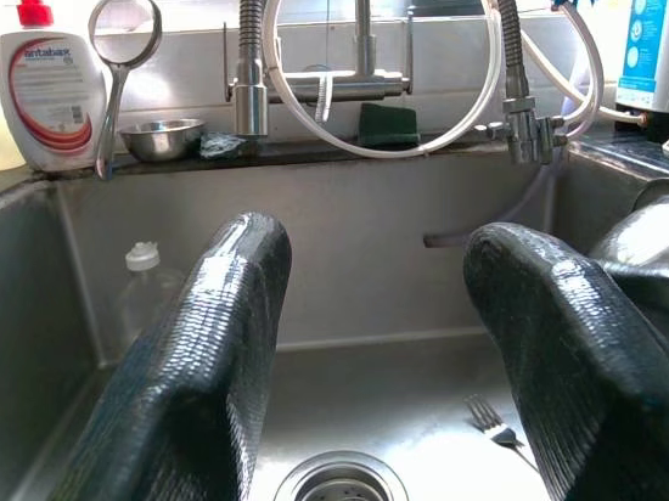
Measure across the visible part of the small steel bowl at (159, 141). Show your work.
Physical size ≈ 7.1 cm
Endpoints: (125, 144), (199, 138)
Apparent size = √((199 − 125)² + (144 − 138)²) = 74 px
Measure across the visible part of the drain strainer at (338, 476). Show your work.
Physical size ≈ 8.8 cm
Endpoints: (288, 476), (395, 476)
Apparent size = 395 − 288 = 107 px
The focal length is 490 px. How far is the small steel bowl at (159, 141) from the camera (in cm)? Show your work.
Distance = focal length × physical size / apparent size = 490 × 7.1 / 74 = 47.0 cm
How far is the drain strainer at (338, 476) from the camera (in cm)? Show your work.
Distance = focal length × physical size / apparent size = 490 × 8.8 / 107 = 40.3 cm
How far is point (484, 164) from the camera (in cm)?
50.9
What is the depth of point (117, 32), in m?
0.486
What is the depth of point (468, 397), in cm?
47.3
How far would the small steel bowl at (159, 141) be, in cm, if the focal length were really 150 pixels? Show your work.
Distance = focal length × physical size / apparent size = 150 × 7.1 / 74 = 14.4 cm
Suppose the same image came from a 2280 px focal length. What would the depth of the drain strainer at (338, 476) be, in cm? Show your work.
Distance = focal length × physical size / apparent size = 2280 × 8.8 / 107 = 187.5 cm
